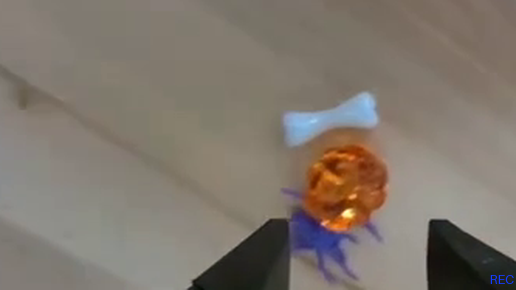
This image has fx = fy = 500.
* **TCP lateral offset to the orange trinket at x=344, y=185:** Left by 0.4 cm.
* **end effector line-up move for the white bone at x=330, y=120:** Left by 0.8 cm; up by 2.0 cm.
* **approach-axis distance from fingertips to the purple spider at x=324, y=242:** 3.6 cm.
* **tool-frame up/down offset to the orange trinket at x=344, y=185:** Up by 0.4 cm.
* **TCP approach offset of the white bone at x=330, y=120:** 3.2 cm.
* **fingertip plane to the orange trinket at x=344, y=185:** 2.6 cm.
